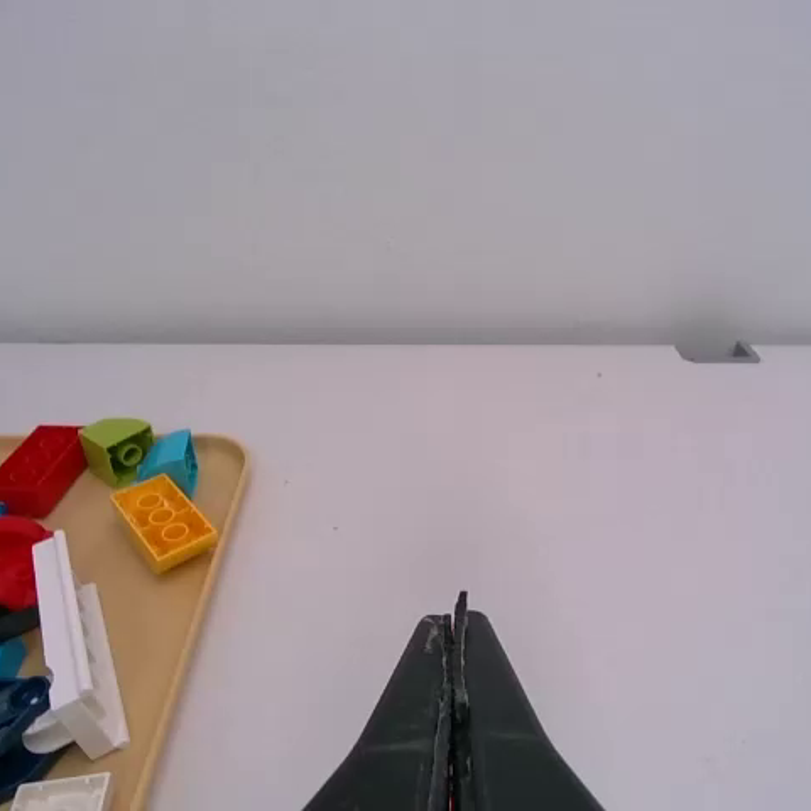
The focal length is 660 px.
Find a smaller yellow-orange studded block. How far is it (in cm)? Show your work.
Position in the image: (166, 519)
Opposite edges: (132, 538), (194, 503)
Size in pixels = sqrt((194 - 132)^2 + (538 - 503)^2) = 71 px
Actual size ≈ 3.5 cm
Distance from the camera = focal length * actual size / size in pixels = 660 * 3.5 / 71 = 32.5 cm
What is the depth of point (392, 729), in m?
0.062
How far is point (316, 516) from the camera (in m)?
0.384
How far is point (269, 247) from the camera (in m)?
0.537
